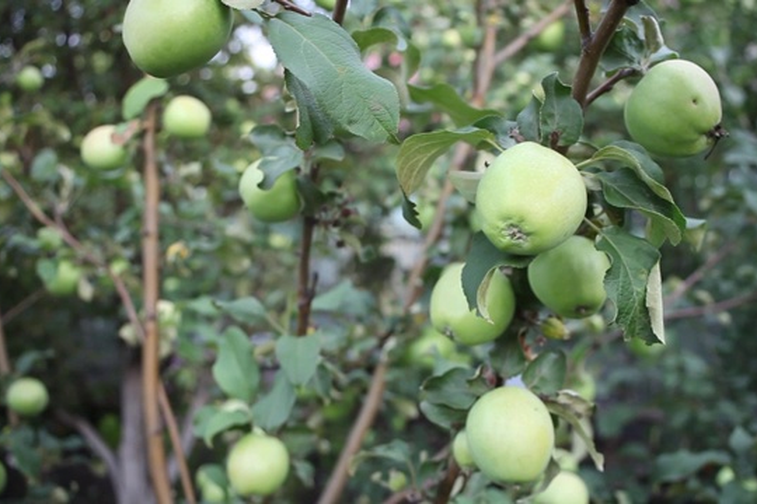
End to end, the green leaf at (335,74) spans about 9 centimetres.
Looking through the camera, the unripe apple at (530,199) is about 61 centimetres away.
The estimated width of the unripe apple at (530,199) is 6 centimetres.
The green leaf at (335,74) is at a depth of 61 centimetres.
